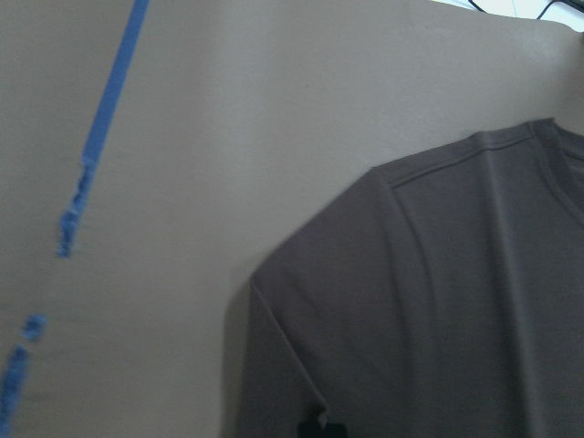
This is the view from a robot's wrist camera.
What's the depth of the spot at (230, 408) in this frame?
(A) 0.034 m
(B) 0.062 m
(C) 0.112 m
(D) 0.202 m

D

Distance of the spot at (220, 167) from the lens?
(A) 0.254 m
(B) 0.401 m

A

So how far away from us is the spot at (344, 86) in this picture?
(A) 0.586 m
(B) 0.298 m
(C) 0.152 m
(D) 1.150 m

B

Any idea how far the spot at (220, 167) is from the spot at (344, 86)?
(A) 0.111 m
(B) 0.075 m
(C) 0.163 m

A

